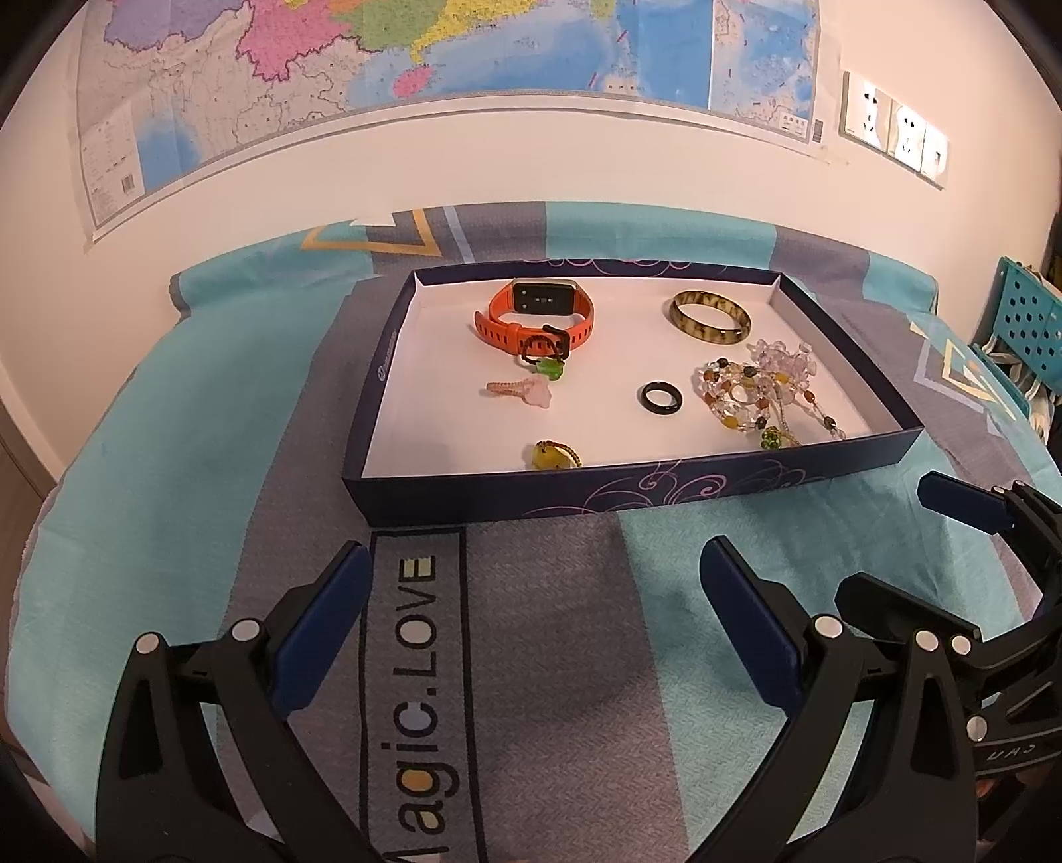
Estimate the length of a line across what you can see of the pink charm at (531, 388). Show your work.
Physical size ≈ 2.8 cm
Edges: (499, 381), (551, 393)
Apparent size = √((551 − 499)² + (393 − 381)²) = 53 px
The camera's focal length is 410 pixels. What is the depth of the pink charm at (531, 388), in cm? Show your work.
Distance = focal length × physical size ÷ apparent size = 410 × 2.8 ÷ 53 = 21.7 cm
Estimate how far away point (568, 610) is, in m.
0.136
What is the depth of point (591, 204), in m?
0.346
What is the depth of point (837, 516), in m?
0.157
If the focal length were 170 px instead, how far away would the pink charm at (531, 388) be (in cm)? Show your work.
Distance = focal length × physical size ÷ apparent size = 170 × 2.8 ÷ 53 = 9.0 cm
